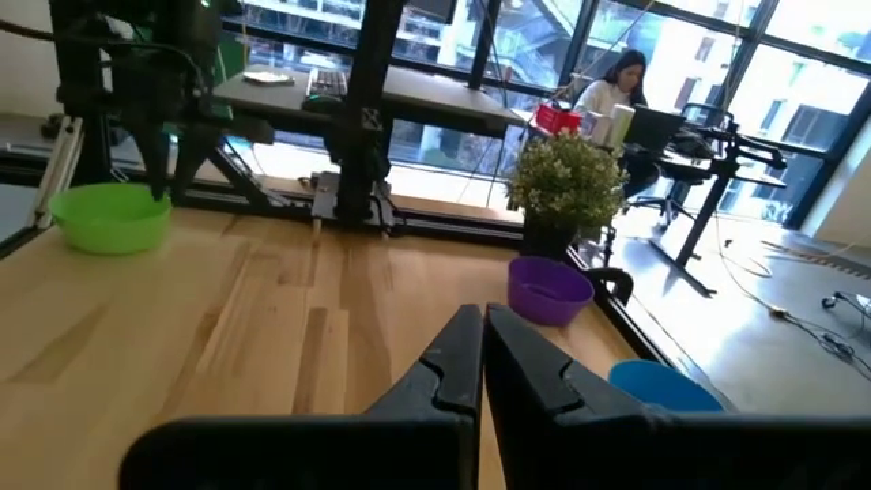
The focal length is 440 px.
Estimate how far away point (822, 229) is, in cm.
446.0
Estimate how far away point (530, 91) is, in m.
3.540
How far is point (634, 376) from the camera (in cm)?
45.5
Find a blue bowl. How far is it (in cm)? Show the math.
Location: (648, 380)
Edge pixels: (611, 371), (718, 402)
Apparent size = √((718 − 611)² + (402 − 371)²) = 111 px
True size ≈ 10.6 cm
Depth = focal length × true size ÷ apparent size = 440 × 10.6 ÷ 111 = 42.0 cm
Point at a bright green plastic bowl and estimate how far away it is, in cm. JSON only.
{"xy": [119, 226], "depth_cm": 48.6}
